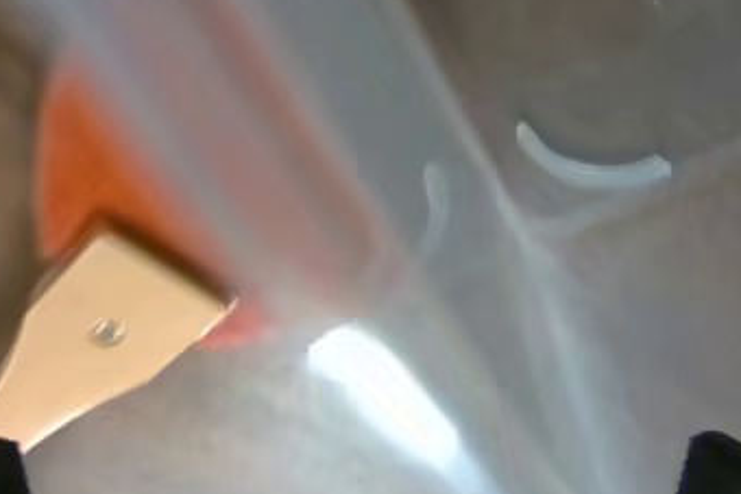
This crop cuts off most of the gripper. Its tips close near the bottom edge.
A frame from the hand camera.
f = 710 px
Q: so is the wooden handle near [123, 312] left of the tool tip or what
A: Yep
